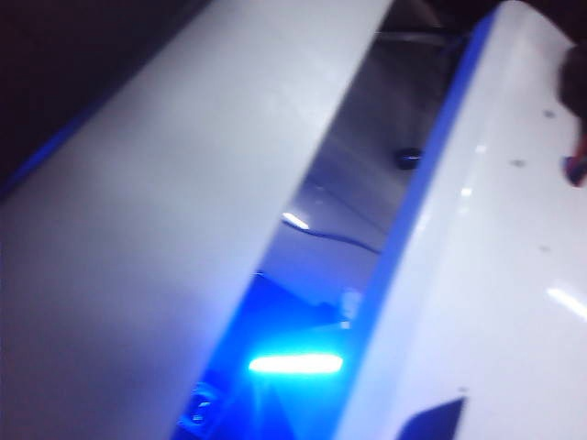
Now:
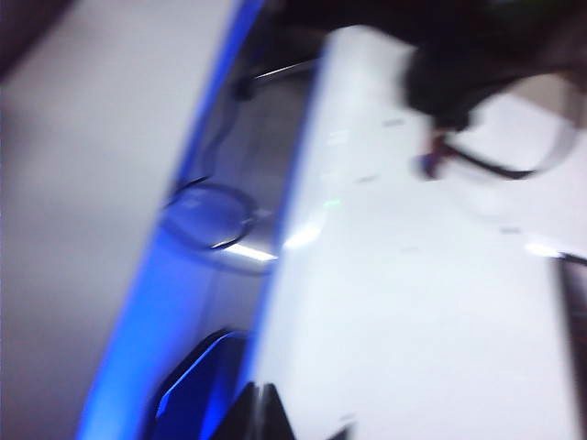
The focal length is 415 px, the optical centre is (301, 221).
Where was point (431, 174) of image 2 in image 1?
[577, 181]
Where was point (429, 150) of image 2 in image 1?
[580, 155]
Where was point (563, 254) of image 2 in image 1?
out of view
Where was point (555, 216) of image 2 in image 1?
out of view
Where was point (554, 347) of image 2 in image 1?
out of view
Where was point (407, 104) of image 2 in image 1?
[568, 101]
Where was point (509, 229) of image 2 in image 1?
out of view
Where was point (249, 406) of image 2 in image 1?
on the gripper
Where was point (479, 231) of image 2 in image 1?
out of view
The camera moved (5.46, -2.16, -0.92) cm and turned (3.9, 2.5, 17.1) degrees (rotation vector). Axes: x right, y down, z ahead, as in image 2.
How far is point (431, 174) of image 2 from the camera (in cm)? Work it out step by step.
Same point in image 1: (577, 181)
Lens distortion: small
Without the rotation = (577, 181) rotated by (-3.9, -2.5, -17.1) degrees = (530, 136)
Disparity in x = 530 - 431 = 99 px
Pixels from centre = 530 - 301 = 229 px
Depth = (focal length * move right - pixels from centre * move ahead) / disparity = (415 * 5.46 - 229 * (-0.92)) / 99 = (2265.9 - (-210.68)) / 99 = 2476.58 / 99 = 25.0 cm
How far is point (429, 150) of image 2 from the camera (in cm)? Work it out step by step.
Same point in image 1: (580, 155)
Lens distortion: small
Without the rotation = (580, 155) rotated by (-3.9, -2.5, -17.1) degrees = (525, 112)
Disparity in x = 525 - 429 = 96 px
Pixels from centre = 525 - 301 = 224 px
Depth = (focal length * move right - pixels from centre * move ahead) / disparity = (415 * 5.46 - 224 * (-0.92)) / 96 = (2265.9 - (-206.08)) / 96 = 2471.98 / 96 = 25.7 cm
